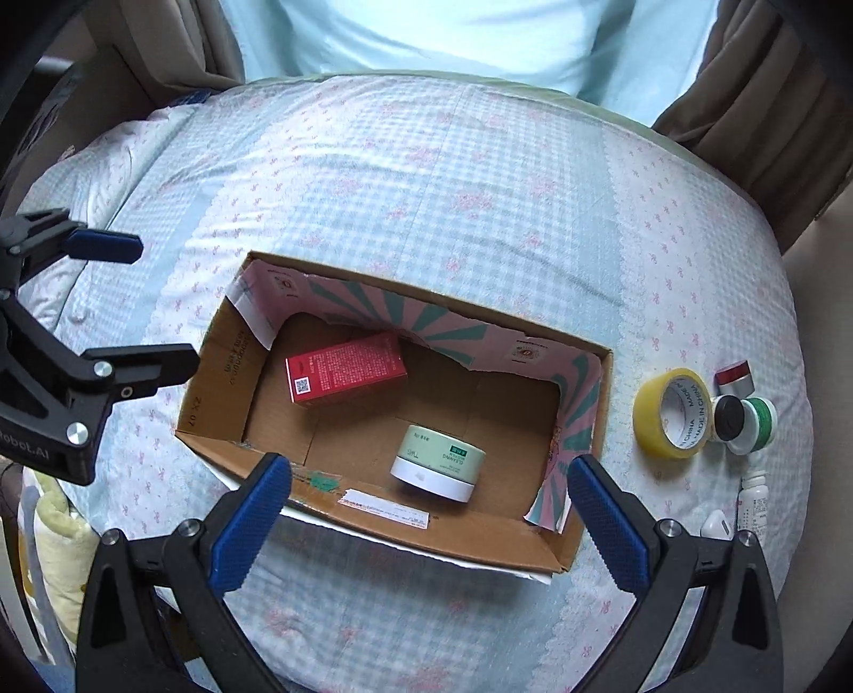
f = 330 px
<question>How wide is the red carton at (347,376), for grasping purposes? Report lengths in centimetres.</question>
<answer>about 4.4 centimetres</answer>
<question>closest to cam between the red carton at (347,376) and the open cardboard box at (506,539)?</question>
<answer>the open cardboard box</answer>
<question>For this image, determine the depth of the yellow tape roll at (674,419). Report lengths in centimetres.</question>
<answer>about 29.4 centimetres</answer>
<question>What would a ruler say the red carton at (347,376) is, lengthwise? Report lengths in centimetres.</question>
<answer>about 10.3 centimetres</answer>
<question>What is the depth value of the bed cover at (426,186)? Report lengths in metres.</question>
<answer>about 0.375 metres</answer>
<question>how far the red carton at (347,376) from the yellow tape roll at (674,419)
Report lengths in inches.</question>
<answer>about 14.1 inches</answer>
